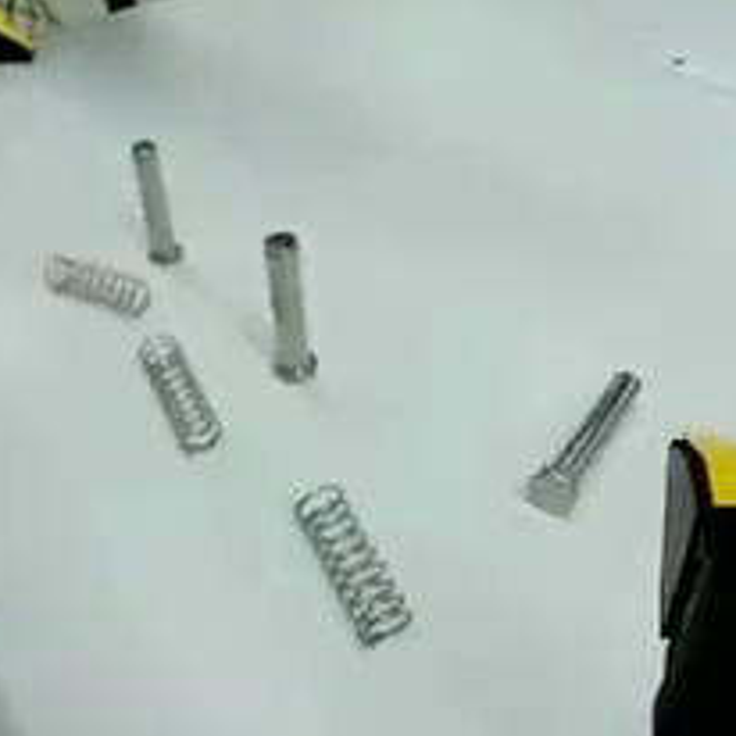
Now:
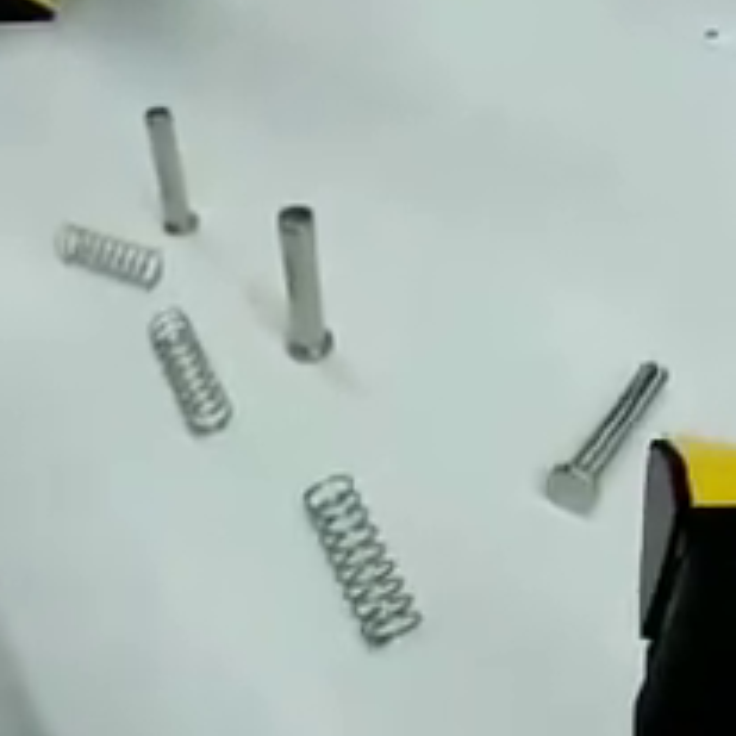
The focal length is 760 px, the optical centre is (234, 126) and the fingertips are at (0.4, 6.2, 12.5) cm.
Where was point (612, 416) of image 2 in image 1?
[588, 423]
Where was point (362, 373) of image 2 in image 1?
[345, 391]
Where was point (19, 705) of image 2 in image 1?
[4, 729]
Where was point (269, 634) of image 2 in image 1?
[264, 637]
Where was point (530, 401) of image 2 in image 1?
[509, 412]
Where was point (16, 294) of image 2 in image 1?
[4, 326]
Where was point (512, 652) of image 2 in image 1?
[500, 648]
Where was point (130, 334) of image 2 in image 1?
[120, 359]
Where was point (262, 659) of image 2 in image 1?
[257, 661]
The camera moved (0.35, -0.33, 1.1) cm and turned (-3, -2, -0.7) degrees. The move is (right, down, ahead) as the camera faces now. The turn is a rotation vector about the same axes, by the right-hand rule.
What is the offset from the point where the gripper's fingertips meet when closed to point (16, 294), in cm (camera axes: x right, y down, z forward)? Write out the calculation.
In image 1: (4, 326)
Lens distortion: too large to triangulate
Depth ≈ 31.0 cm
Right of the camera ≈ -9.4 cm
Down from the camera ≈ 7.2 cm
From the fingertips = (right, down, depth) - fingertips = (-9.4, 7.2, 31.0) - (0.4, 6.2, 12.5) = (-9.8, 1.0, 18.5) cm
Would the fingertips close on that exact spot? no
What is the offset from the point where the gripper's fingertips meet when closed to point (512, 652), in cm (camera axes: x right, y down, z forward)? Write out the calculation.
In image 1: (500, 648)
Lens distortion: large, but it mostly cancels out here
Corrected for the turn = (500, 648) rotated by (3, 2, 0.7) degrees = (515, 601)
Parallax in y = 601 - 652 = -51 px
Pixels from centre = 601 - 126 = 475 px
Depth = (focal length * move down - pixels from centre * move ahead) / parallax = (760 * (-0.33) - 475 * 1.1) / (-51) = (-250.8 - 522.5) / (-51) = -773.3 / (-51) = 15.2 cm
Right of the camera ≈ 7.2 cm
Down from the camera ≈ 13.6 cm
From the fingertips = (right, down, depth) - fingertips = (7.2, 13.6, 15.2) - (0.4, 6.2, 12.5) = (6.8, 7.4, 2.7) cm
Would the fingertips close on that exact spot? no
